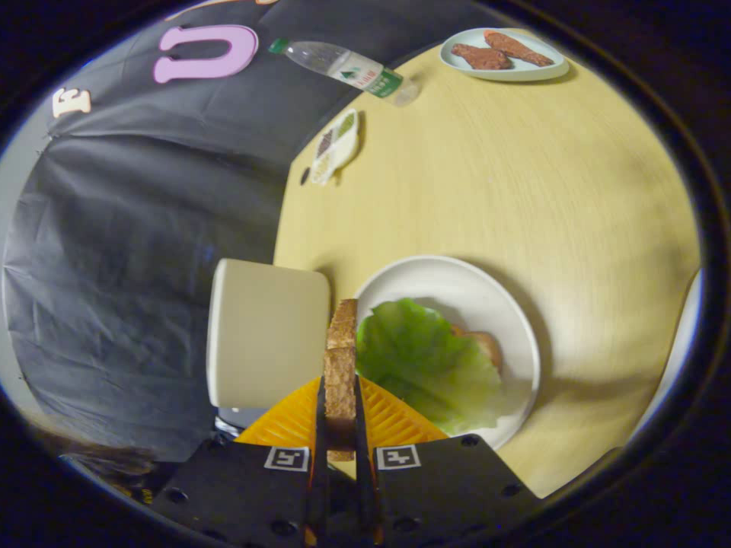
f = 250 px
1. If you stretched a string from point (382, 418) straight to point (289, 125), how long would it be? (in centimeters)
80.1 centimeters
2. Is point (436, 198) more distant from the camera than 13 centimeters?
yes
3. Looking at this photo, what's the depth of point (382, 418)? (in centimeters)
9.3 centimeters
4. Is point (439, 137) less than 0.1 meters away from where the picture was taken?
no
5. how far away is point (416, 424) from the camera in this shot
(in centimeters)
8.7 centimeters
